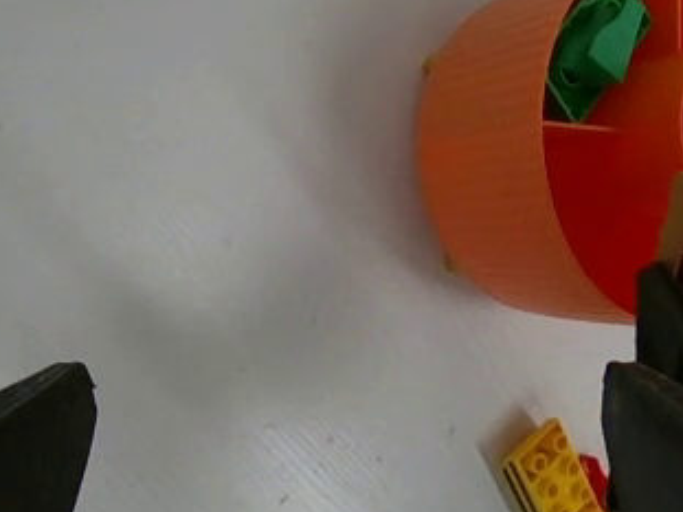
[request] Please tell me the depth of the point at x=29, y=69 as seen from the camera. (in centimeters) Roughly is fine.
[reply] 30
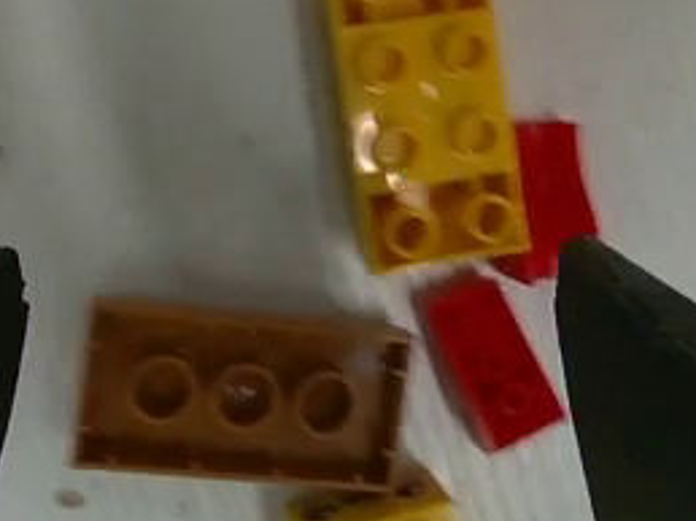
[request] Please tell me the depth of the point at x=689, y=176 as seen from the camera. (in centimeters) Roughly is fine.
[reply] 23
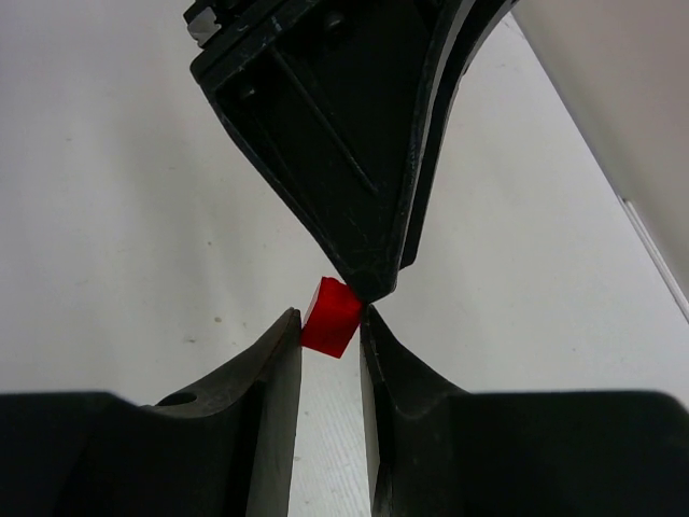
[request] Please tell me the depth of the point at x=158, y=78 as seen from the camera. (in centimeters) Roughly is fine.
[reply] 43
